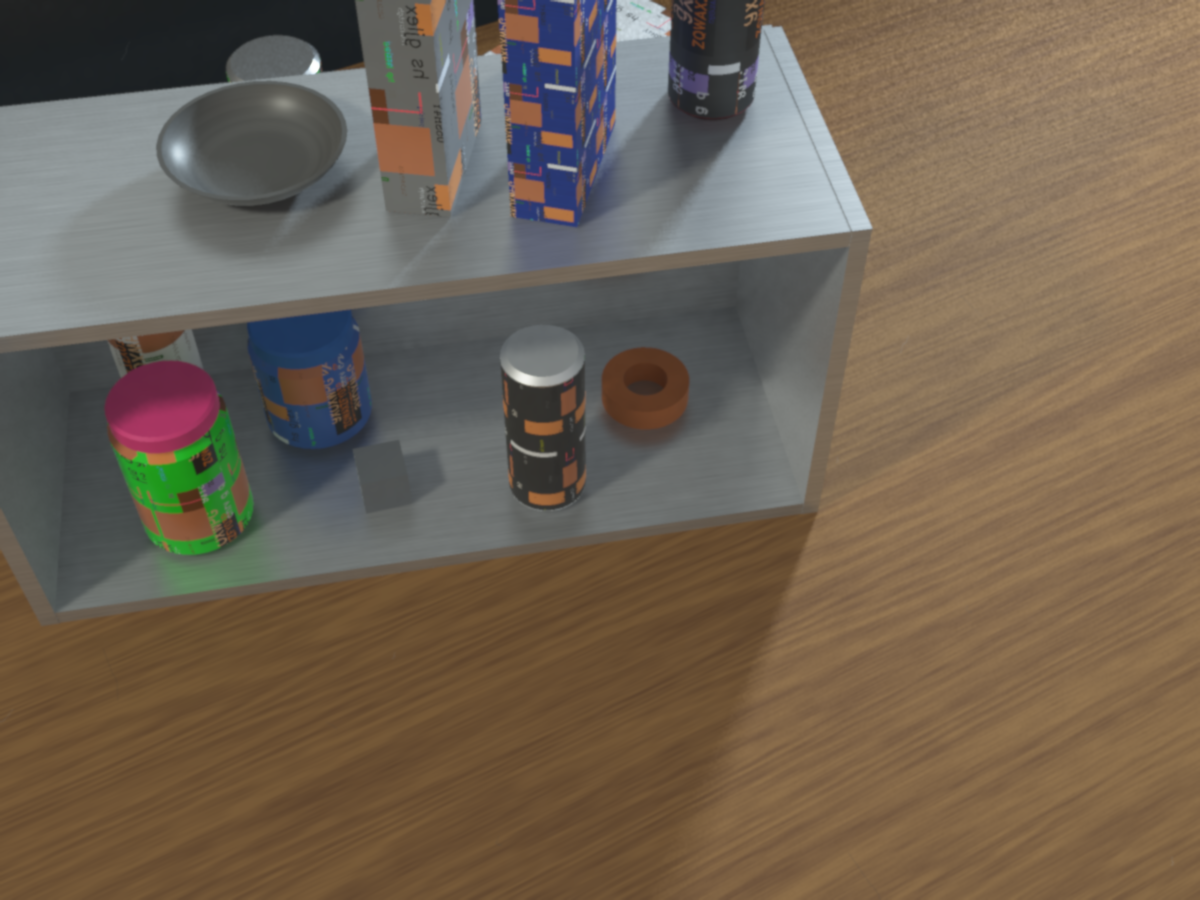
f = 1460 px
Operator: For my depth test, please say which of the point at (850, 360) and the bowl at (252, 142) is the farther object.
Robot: the point at (850, 360)
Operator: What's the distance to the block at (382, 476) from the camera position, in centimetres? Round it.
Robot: approx. 98 cm
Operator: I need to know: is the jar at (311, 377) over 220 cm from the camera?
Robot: nope
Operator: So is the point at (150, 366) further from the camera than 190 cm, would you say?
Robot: nope
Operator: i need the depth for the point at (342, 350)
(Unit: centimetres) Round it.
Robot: approx. 98 cm
